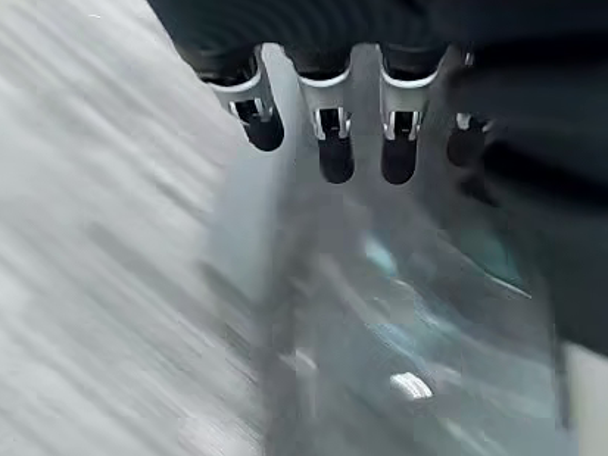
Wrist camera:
**How much distance lies between the spot at (492, 187) and the spot at (255, 333), point to point? Answer in inches.**
22.3 inches.

**Is the spot at (24, 289) more in the foreground than the spot at (211, 111)?**
Yes.

**Which is closer: the spot at (84, 36), the spot at (255, 333)?**
The spot at (255, 333).

**If you measured from the camera, how much farther would the spot at (150, 99) be than the spot at (492, 187)? Answer in inches.**
26.7 inches.

